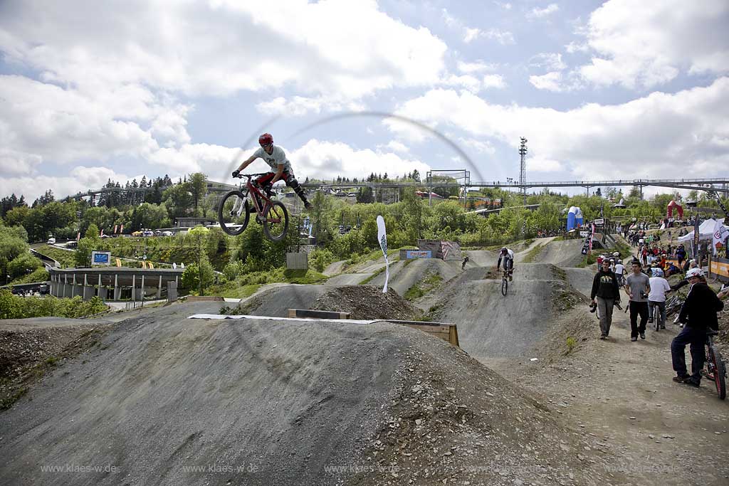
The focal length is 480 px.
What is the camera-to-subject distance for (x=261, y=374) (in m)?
10.4

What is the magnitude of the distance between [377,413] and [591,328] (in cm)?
1163

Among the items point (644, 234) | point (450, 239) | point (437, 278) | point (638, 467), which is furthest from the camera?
point (450, 239)

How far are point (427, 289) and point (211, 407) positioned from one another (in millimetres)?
27302

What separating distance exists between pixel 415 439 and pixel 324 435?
60.5 inches

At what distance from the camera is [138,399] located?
11.2 meters

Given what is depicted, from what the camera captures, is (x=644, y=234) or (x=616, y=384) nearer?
(x=616, y=384)

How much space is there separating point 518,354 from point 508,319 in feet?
14.3

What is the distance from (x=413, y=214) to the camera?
2650 inches

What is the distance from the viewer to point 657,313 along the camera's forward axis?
1492 centimetres

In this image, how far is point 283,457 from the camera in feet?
24.7

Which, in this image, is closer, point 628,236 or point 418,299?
point 418,299

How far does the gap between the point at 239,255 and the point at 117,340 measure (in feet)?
138

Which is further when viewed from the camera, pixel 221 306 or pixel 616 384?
pixel 221 306

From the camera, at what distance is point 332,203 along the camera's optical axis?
55.2 metres

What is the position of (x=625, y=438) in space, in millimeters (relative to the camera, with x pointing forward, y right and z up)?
(7656, 4137, -3104)

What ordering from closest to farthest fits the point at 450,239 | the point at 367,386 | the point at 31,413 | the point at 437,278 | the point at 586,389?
the point at 367,386
the point at 586,389
the point at 31,413
the point at 437,278
the point at 450,239

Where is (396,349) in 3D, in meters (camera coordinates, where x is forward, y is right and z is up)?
(9.16, 0.60, -2.01)

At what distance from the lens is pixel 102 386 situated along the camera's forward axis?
1273cm

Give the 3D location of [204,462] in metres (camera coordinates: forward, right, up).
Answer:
(8.10, -2.68, -3.69)

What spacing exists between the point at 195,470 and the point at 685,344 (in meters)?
9.51

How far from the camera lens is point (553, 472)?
6.10 metres

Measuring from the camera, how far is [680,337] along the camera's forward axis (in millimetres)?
9688
